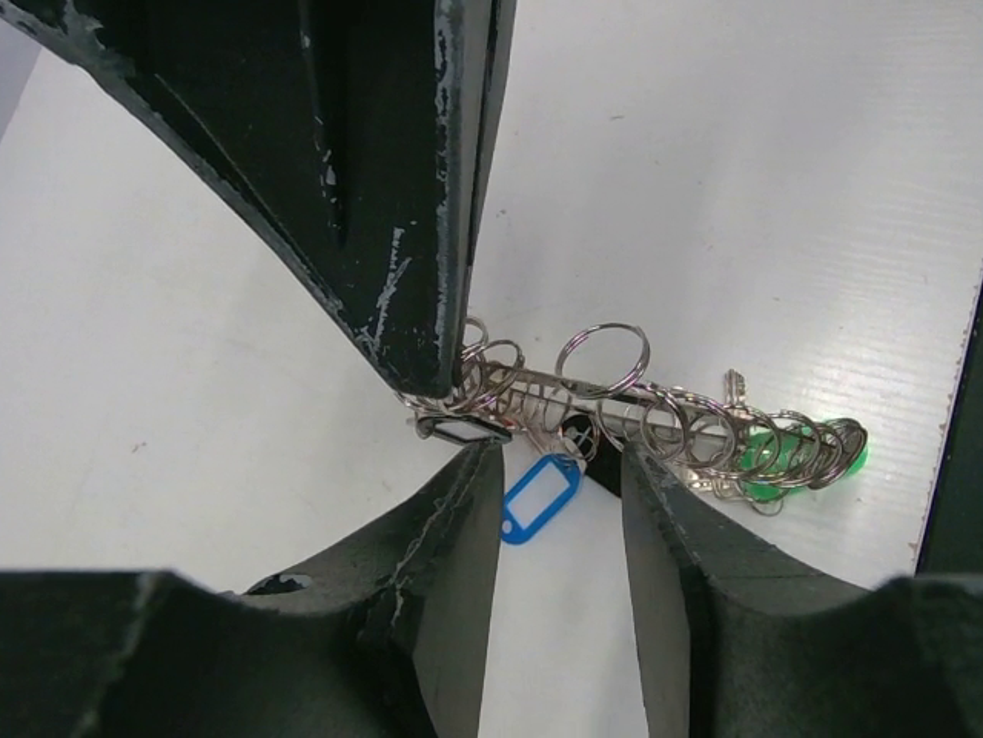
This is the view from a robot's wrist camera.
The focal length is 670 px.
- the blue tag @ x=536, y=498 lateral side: left
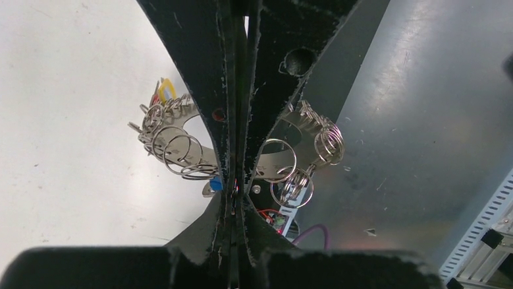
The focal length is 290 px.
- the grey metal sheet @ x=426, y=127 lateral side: right
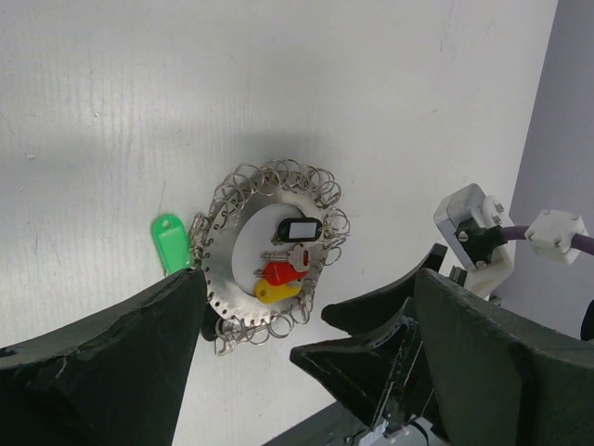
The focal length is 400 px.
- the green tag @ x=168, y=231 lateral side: left
